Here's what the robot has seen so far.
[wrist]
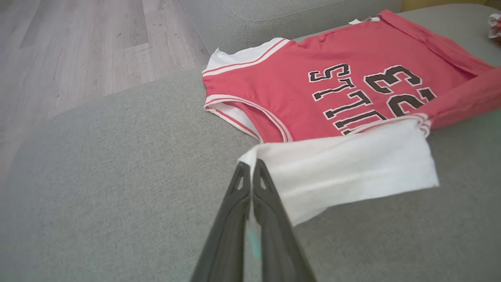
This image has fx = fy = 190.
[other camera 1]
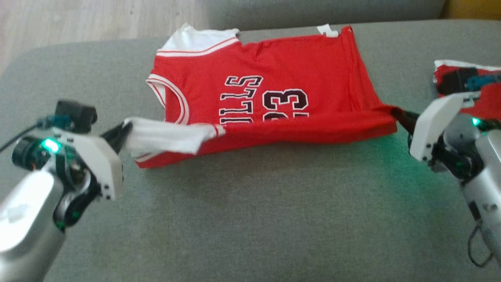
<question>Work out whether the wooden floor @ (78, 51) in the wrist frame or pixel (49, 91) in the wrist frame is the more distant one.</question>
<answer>the wooden floor @ (78, 51) in the wrist frame</answer>
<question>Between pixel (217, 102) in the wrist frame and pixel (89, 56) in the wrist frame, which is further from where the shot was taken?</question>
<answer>pixel (89, 56) in the wrist frame</answer>
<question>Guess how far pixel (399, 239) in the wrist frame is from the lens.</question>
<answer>0.173 meters</answer>
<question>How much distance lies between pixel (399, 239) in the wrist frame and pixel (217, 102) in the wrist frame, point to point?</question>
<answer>0.250 meters</answer>
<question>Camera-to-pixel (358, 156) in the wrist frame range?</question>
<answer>0.112 meters</answer>
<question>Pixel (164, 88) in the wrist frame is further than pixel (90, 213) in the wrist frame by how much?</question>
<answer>0.097 meters</answer>
